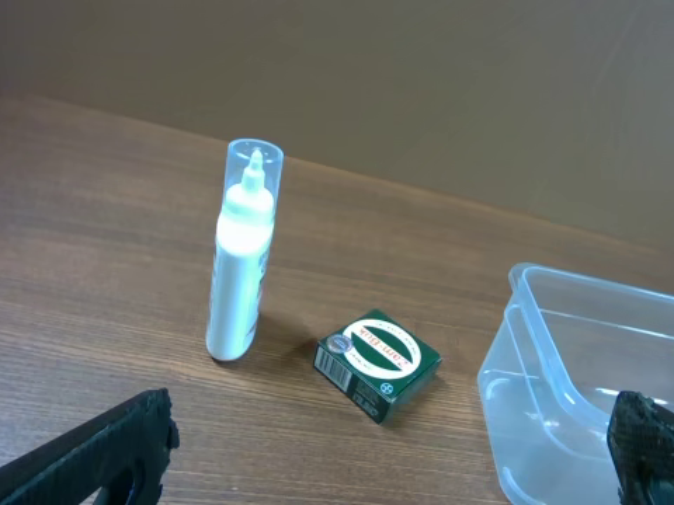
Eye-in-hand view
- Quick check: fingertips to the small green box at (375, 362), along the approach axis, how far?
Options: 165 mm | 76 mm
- 165 mm
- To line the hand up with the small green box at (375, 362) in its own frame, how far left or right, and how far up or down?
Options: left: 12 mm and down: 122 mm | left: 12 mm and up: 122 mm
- left: 12 mm and down: 122 mm
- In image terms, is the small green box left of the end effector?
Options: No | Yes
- Yes
